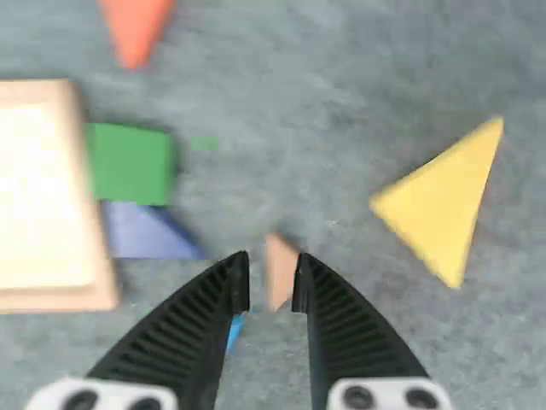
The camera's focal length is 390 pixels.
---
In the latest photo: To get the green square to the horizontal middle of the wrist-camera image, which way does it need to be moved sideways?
Right

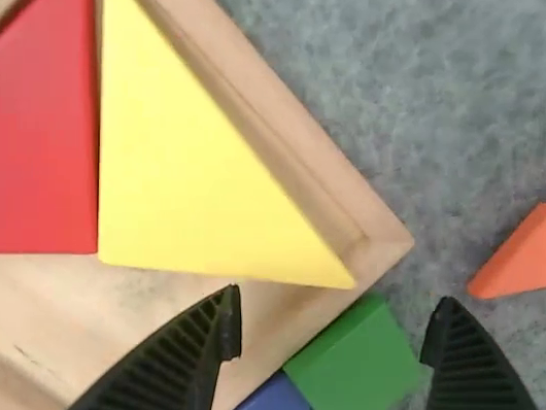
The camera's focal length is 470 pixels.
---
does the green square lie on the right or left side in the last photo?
Right

